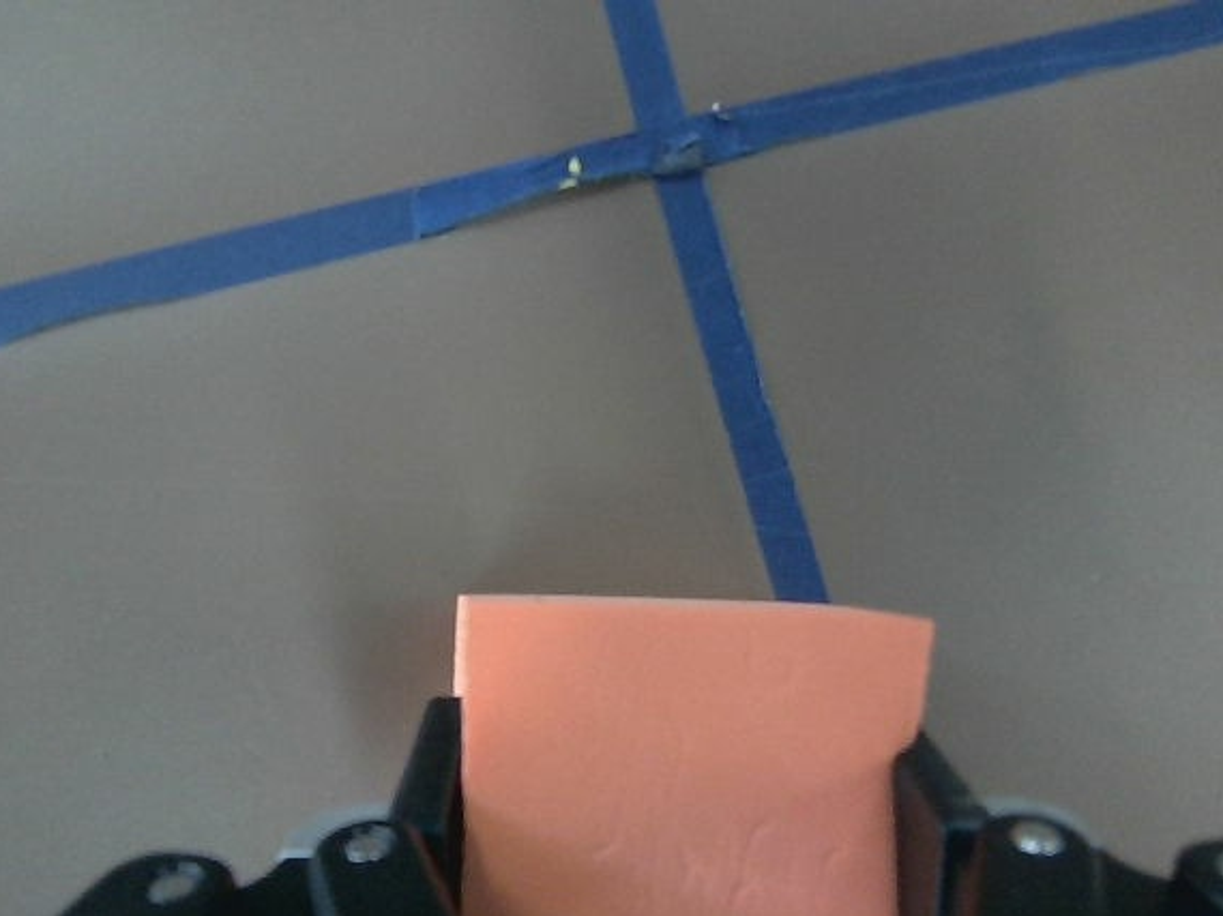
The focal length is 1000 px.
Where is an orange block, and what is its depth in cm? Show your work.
Position in the image: (676, 766)
Endpoints: (465, 811), (892, 821)
Apparent span = sqrt((892 - 465)^2 + (821 - 811)^2) = 427 px
True span ≈ 5.7 cm
Depth = focal length * true span / apparent span = 1000 * 5.7 / 427 = 13.3 cm
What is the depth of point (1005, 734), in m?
0.20
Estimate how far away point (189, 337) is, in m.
0.18
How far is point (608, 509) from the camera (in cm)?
18.7
